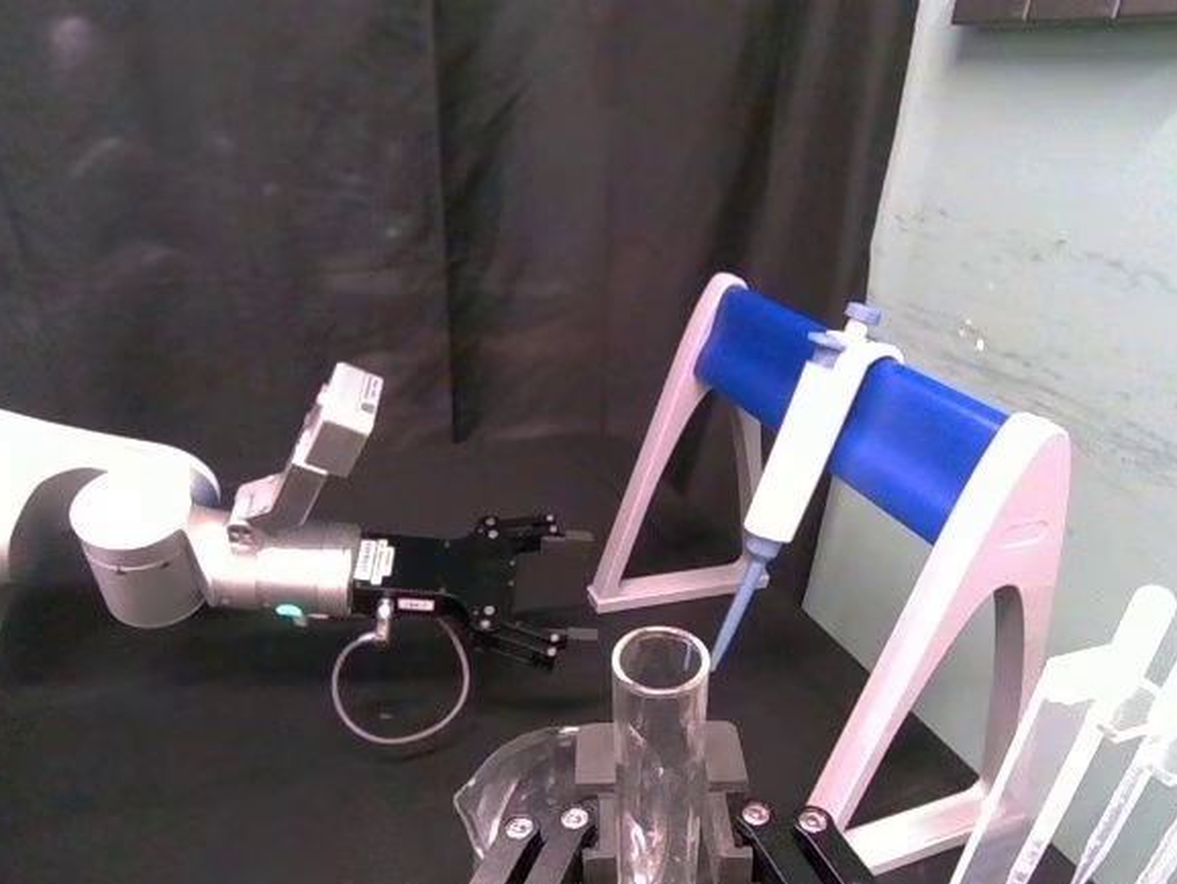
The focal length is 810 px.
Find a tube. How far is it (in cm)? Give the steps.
Position in the image: (659, 662)
Endpoints: (617, 769), (704, 769)
Apparent span = 704 - 617 = 87 px
Physical span ≈ 1.5 cm
Depth = focal length × physical span / apparent span = 810 × 1.5 / 87 = 14.0 cm
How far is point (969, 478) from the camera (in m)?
0.372
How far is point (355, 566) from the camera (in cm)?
47.9
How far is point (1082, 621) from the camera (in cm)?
76.9
